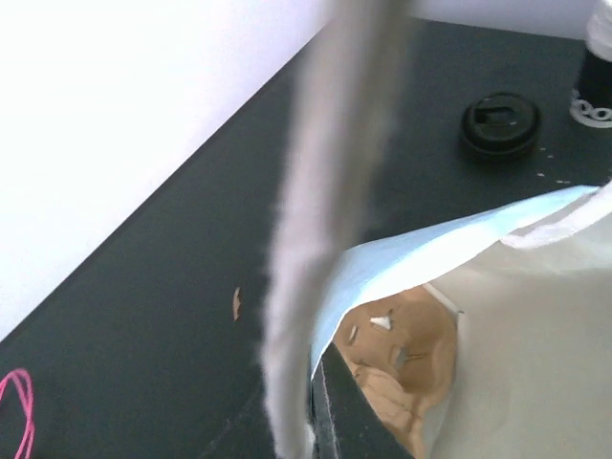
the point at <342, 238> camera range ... 45 cm.
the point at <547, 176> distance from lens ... 43 cm.
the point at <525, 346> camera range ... 33 cm.
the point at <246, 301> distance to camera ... 44 cm.
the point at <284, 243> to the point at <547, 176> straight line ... 32 cm.
